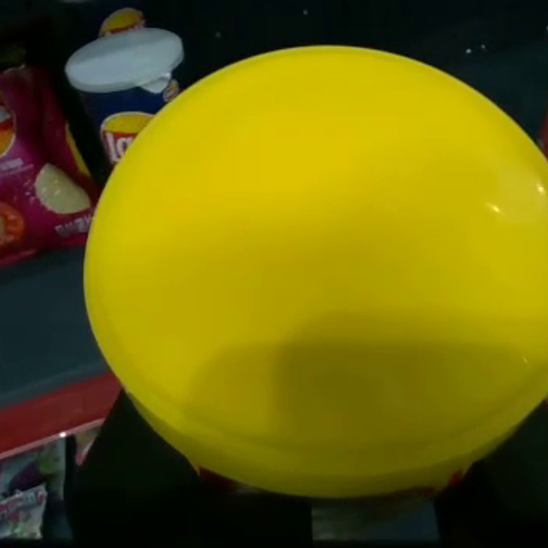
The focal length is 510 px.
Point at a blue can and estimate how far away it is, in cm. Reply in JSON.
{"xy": [121, 68], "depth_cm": 27.7}
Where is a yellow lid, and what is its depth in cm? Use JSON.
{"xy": [338, 259], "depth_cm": 6.4}
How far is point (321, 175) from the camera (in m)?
0.069
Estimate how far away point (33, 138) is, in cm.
47.8
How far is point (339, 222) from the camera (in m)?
0.066
